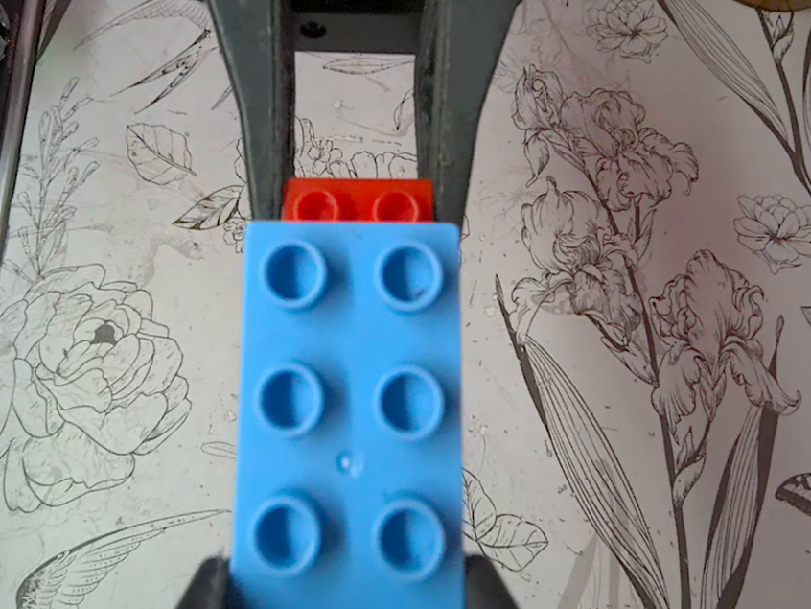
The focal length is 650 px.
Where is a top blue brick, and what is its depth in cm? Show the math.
Location: (350, 381)
Edges: (237, 479), (461, 479)
Size in the image = 461 − 237 = 224 px
Physical size ≈ 3.0 cm
Distance = focal length × physical size / size in the image = 650 × 3.0 / 224 = 8.7 cm
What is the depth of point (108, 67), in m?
0.473
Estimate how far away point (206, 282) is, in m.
0.428
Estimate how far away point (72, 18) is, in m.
0.483
